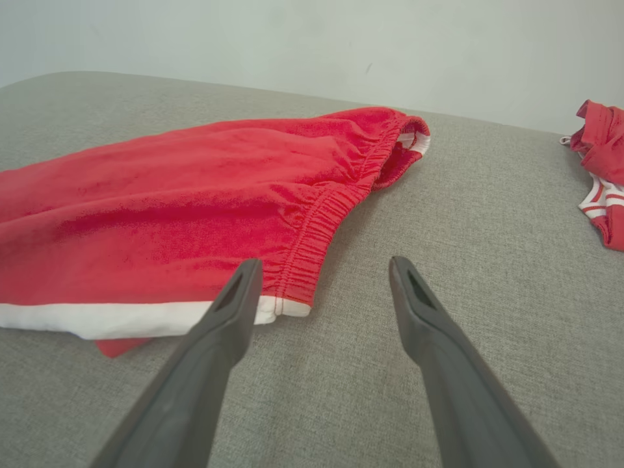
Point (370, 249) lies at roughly 203 mm from the camera.
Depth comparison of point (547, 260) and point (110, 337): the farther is point (547, 260).
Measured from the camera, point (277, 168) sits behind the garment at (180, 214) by 26 mm.
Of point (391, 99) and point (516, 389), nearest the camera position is point (516, 389).
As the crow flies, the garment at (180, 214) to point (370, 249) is 112 mm.
